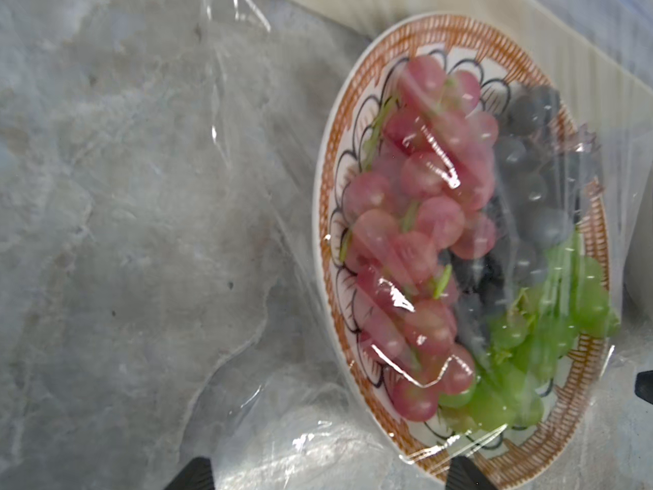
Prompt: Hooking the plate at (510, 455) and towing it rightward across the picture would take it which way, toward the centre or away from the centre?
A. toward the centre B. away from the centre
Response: B.

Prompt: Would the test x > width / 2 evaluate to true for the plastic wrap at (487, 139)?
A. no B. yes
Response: B.

